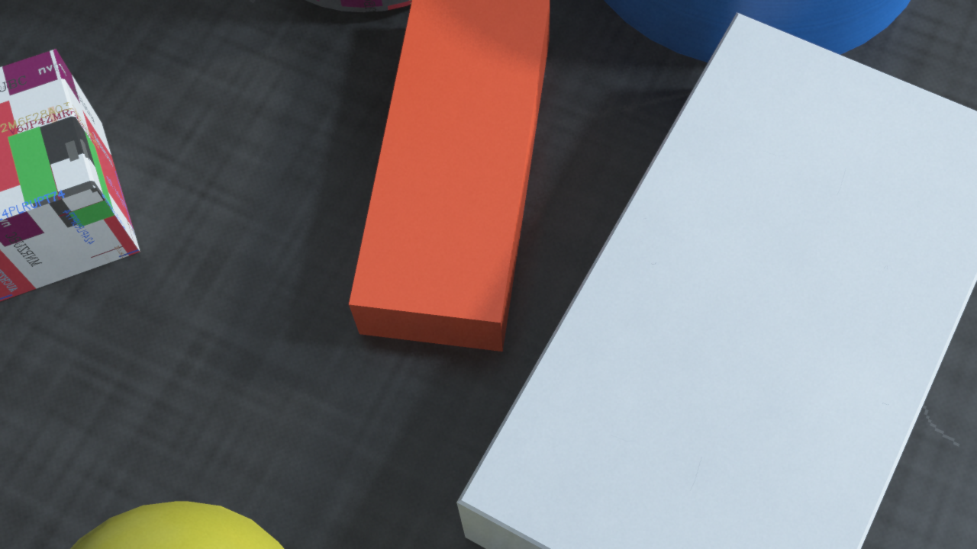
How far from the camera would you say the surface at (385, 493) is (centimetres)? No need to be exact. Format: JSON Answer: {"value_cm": 31}
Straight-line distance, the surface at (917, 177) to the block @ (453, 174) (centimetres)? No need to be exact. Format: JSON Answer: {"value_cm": 12}
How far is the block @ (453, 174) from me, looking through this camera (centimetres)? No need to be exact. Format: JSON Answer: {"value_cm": 33}
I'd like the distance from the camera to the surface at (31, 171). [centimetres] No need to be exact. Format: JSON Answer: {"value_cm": 31}
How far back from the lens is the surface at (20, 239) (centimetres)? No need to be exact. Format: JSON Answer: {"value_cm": 32}
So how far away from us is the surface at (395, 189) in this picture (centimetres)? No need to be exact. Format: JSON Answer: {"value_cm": 33}
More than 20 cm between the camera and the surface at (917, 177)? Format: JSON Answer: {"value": true}
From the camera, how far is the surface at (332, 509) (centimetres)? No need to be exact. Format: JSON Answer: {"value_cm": 31}
